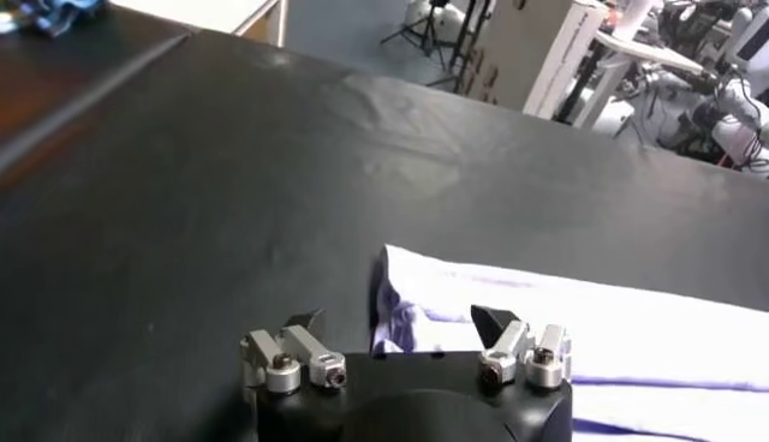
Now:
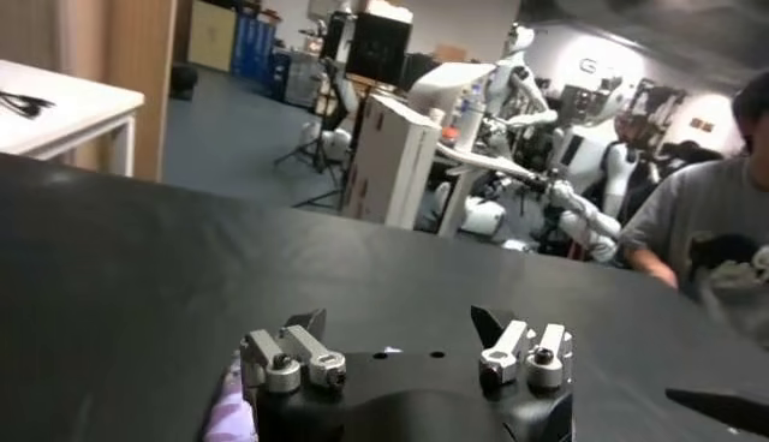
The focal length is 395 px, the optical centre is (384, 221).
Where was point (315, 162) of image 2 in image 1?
[423, 44]
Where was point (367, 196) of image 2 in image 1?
[494, 86]
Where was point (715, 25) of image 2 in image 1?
out of view
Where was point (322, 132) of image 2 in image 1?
[433, 9]
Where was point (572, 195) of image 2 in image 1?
[747, 98]
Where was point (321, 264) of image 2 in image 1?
[531, 165]
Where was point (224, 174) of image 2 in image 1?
[334, 54]
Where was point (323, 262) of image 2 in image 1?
[533, 163]
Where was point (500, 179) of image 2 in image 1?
[645, 74]
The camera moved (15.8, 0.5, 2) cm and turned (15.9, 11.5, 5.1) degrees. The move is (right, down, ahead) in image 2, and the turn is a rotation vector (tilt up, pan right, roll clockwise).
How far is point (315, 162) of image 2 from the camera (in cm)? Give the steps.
Match in image 1: (423, 44)
Lens distortion: small
Corrected for the turn = (423, 44) rotated by (-15.9, -11.5, -5.1) degrees = (333, 164)
Parallax in x = 333 - 315 = 18 px
Pixels from centre = 333 - 384 = -51 px
Depth = (focal length * move right - pixels from centre * move ahead) / parallax = (395 * 15.8 - (-51) * 2) / 18 = (6241 - (-102)) / 18 = 6343 / 18 = 352.4 cm
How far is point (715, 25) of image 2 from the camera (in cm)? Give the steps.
Match in image 1: out of view, so can't triangulate
Depth by eye ~ 579.0 cm
